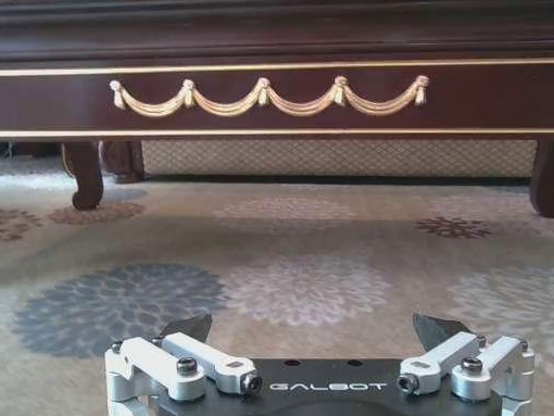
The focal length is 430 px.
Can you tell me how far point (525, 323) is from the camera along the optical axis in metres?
0.675

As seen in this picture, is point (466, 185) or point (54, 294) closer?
point (54, 294)

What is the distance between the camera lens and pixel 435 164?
67.83 inches

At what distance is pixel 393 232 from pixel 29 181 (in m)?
1.674

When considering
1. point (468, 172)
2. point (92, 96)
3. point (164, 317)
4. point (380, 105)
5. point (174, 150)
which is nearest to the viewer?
point (380, 105)

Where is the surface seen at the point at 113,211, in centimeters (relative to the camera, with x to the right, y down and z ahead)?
(-55.2, 1.2, 145.7)

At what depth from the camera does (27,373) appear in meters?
0.590

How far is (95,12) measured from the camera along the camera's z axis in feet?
1.967

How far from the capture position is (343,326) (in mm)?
686

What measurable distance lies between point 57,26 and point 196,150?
1239mm

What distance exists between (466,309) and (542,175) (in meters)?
0.758

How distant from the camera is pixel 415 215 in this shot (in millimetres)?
1317

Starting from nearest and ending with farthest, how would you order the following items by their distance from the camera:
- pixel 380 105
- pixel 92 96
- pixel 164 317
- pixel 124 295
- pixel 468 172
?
pixel 380 105
pixel 92 96
pixel 164 317
pixel 124 295
pixel 468 172

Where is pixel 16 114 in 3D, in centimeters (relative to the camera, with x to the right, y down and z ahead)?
(-40.6, -14.6, 68.1)

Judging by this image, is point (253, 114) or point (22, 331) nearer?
point (253, 114)

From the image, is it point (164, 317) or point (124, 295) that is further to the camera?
point (124, 295)

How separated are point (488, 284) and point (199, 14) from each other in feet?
2.322

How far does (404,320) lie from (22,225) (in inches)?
46.08

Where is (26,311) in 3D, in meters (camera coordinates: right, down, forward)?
(-0.451, 0.187, 0.772)

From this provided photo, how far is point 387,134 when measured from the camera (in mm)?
609

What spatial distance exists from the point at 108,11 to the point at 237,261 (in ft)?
1.873

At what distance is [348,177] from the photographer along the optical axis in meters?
1.854

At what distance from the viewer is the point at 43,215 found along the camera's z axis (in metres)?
1.407
